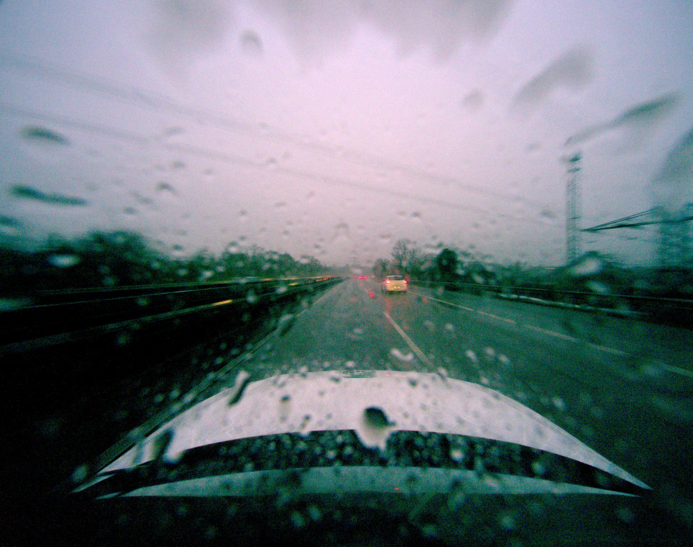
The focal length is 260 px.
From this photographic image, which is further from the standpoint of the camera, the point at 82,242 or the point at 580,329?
the point at 82,242

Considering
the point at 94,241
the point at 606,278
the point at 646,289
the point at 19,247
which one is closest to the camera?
the point at 646,289

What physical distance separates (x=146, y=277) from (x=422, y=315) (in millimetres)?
28151

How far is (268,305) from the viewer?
10.9 metres

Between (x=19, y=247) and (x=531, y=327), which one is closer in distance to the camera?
(x=531, y=327)

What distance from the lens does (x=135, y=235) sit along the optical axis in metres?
25.3

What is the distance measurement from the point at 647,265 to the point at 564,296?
171 inches

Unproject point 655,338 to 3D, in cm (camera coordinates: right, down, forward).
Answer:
(690, 149, 587)

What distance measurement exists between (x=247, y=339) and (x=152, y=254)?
90.7ft

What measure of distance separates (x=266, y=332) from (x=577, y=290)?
12.6 meters

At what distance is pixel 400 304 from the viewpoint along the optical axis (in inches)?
763

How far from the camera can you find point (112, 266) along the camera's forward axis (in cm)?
2338

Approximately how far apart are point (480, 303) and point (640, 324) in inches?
494

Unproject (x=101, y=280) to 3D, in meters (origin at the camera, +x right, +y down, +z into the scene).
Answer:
(-20.69, 0.68, 21.48)

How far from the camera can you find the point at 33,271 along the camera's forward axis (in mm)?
16758

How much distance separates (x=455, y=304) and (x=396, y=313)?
6.88 m

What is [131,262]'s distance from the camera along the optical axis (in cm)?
2450

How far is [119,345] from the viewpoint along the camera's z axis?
3672 millimetres

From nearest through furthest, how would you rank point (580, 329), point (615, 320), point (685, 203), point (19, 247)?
point (580, 329) → point (615, 320) → point (19, 247) → point (685, 203)

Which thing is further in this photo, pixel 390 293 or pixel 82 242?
pixel 82 242

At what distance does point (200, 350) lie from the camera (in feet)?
17.1

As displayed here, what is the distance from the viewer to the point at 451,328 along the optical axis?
7.14 meters

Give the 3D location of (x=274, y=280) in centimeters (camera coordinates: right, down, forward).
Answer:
(-449, 51, 1516)
